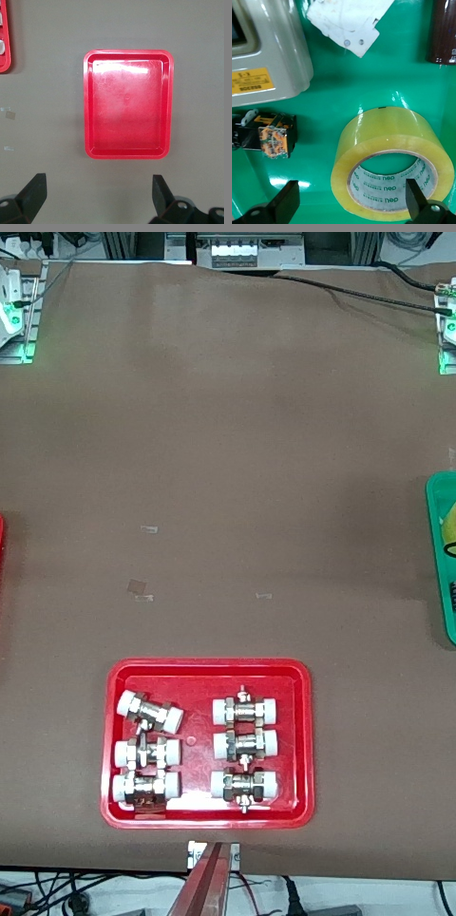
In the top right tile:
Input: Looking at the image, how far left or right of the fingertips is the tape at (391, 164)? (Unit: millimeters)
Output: Right by 42 millimeters.
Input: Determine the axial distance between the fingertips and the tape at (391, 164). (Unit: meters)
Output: 0.053 meters.
